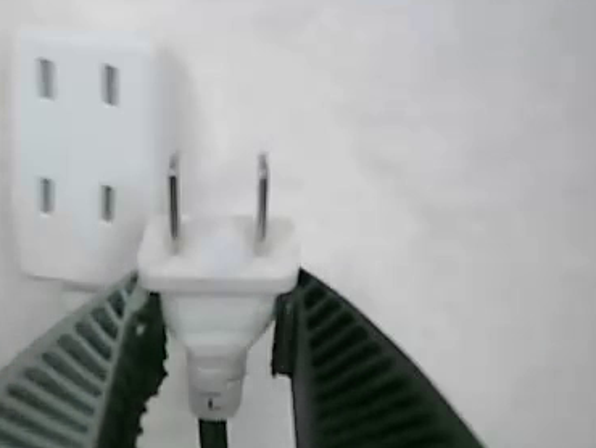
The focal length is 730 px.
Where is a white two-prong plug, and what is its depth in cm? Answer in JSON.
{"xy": [215, 258], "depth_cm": 12.1}
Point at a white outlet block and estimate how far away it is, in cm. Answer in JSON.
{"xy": [86, 152], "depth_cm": 15.6}
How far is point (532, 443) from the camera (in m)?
0.162
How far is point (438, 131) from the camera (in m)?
0.146
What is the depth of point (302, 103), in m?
0.148
